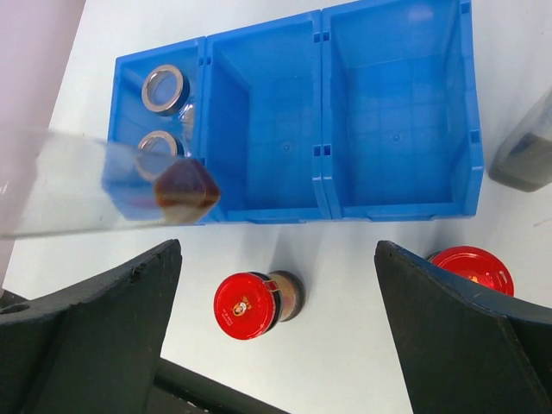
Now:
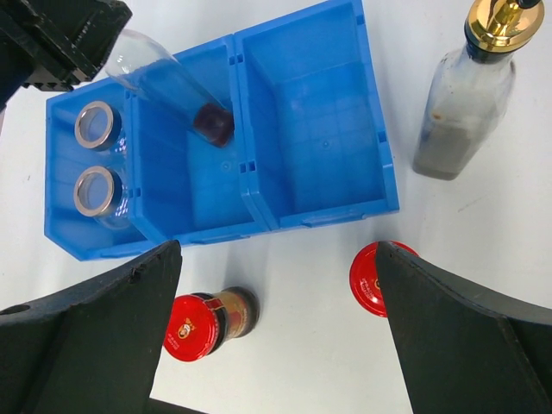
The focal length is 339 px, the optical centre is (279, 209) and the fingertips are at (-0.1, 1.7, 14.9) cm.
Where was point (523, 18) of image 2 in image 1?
out of view
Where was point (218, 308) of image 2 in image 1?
[275, 290]
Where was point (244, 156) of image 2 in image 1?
[320, 139]
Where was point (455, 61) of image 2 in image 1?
out of view
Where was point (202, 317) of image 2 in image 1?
[260, 298]
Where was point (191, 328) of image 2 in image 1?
[248, 306]
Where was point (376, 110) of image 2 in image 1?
[471, 108]
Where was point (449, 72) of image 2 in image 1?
out of view
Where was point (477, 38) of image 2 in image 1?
out of view
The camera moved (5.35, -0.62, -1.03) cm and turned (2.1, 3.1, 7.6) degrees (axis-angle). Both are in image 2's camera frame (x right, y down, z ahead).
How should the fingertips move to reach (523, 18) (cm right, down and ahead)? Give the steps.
Same point in image 1: out of view, so can't triangulate
Estimated depth ≈ 16.6 cm
Right of the camera ≈ 12.1 cm
Down from the camera ≈ -9.5 cm
From the fingertips = (right, down, depth) − fingertips = (12.1, -9.5, 16.6) − (-0.1, 1.7, 14.9) = (12.2, -11.2, 1.7) cm
Would closing now pinch that exact spot? no
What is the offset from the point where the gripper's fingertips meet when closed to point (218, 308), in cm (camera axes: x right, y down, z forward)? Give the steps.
Same point in image 1: (275, 290)
Lens distortion: small
With the camera's turn undone = (275, 290) rotated by (-2.1, -3.1, -7.6) degrees = (268, 304)
Shift in x = 268 − 218 = 50 px
Pixels from centre = 268 − 279 = -11 px
Depth = (focal length × move right − pixels from centre × move ahead) / shift = (339 × 5.35 − (-11) × (-1.03)) / 50 = (1813.65 − 11.33) / 50 = 1802.32 / 50 = 36.0 cm
Right of the camera = (x − centre x) × depth / focal length = (218 − 279) × 36.0 / 339 = -6.5 cm
Down from the camera = (y − centre y) × depth / focal length = (308 − 209) × 36.0 / 339 = 10.5 cm
From the fingertips = (right, down, depth) − fingertips = (-6.5, 10.5, 36.0) − (-0.1, 1.7, 14.9) = (-6.4, 8.8, 21.1) cm
Would closing now pinch that exact spot? no
